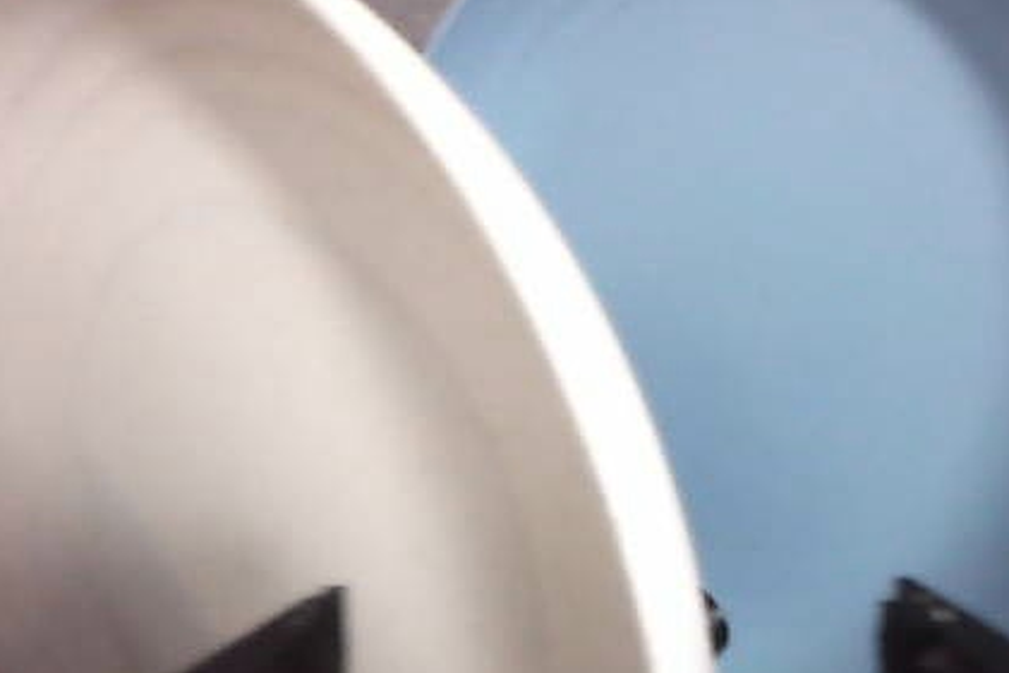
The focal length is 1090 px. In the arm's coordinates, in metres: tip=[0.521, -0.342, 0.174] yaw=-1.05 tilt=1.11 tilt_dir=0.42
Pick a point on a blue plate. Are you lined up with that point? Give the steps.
Blue plate: at (868, 135)
Going straight down, the gripper lands at: (616, 620)
Error right in the image ≈ 0.058 m
Error up in the image ≈ 0.132 m
Image right, in the arm's axes = (cos(yaw), sin(yaw)) = (cos(-1.05), sin(-1.05)) = (0.498, -0.867)
Image up, in the arm's axes = (-sin(yaw), cos(yaw)) = (0.867, 0.498)
Move = error right · image right + error up · image up = 0.058 · (0.498, -0.867) + 0.132 · (0.867, 0.498) = (0.143, 0.015) m
New position = tip + move = (0.521, -0.342) + (0.143, 0.015) = (0.664, -0.327) m
Distance to move = √(0.143² + 0.015²) = 0.144 m
Lined up (within 0.02 m)? 0.144 ≥ 0.02, so no
